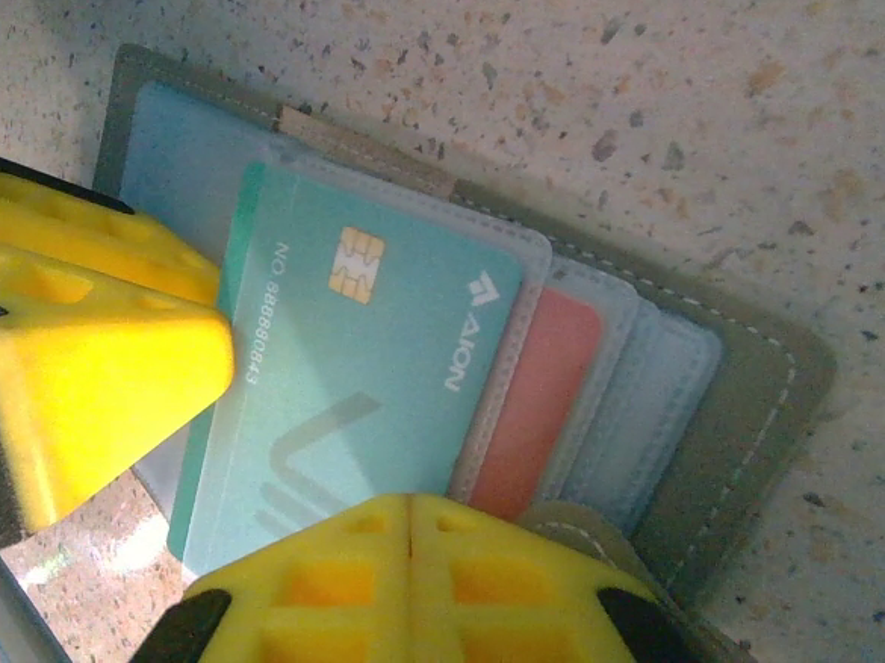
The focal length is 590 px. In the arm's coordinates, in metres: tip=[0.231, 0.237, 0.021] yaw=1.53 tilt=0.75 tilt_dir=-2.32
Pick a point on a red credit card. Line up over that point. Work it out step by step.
Red credit card: pixel (530, 391)
Where the gripper would land: (454, 503)
Error right in the picture ~ 0.019 m
Error up in the picture ~ 0.023 m
Picture right, in the arm's axes = (cos(yaw), sin(yaw)) = (cos(1.53), sin(1.53)) = (0.041, 0.999)
Picture up, in the arm's axes = (-sin(yaw), cos(yaw)) = (-0.999, 0.041)
Move = error right * picture right + error up * picture up = 0.019 * (0.041, 0.999) + 0.023 * (-0.999, 0.041) = (-0.022, 0.020) m
Goal = tip + move = (0.231, 0.237) + (-0.022, 0.020) = (0.209, 0.257) m
Distance to move = sqrt((-0.022)**2 + 0.020**2) = 0.030 m
Lined up before the move (within 0.02 m)? 0.030 >= 0.02, so no
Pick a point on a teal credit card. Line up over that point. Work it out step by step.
Teal credit card: pixel (371, 361)
Where the gripper would land: (454, 503)
Error right in the picture ~ -0.005 m
Error up in the picture ~ 0.026 m
Picture right, in the arm's axes = (cos(yaw), sin(yaw)) = (cos(1.53), sin(1.53)) = (0.041, 0.999)
Picture up, in the arm's axes = (-sin(yaw), cos(yaw)) = (-0.999, 0.041)
Move = error right * picture right + error up * picture up = -0.005 * (0.041, 0.999) + 0.026 * (-0.999, 0.041) = (-0.026, -0.004) m
Goal = tip + move = (0.231, 0.237) + (-0.026, -0.004) = (0.205, 0.233) m
Distance to move = sqrt((-0.026)**2 + (-0.004)**2) = 0.026 m
Lined up before the move (within 0.02 m)? 0.026 >= 0.02, so no
